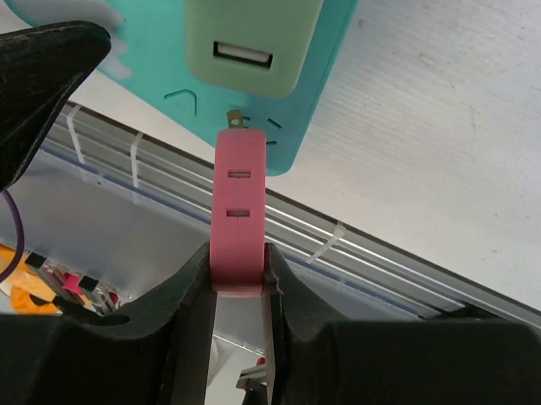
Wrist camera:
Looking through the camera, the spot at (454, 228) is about 23.2 centimetres away.
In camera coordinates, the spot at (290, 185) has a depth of 25.1 centimetres.
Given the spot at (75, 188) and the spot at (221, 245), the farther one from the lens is the spot at (75, 188).
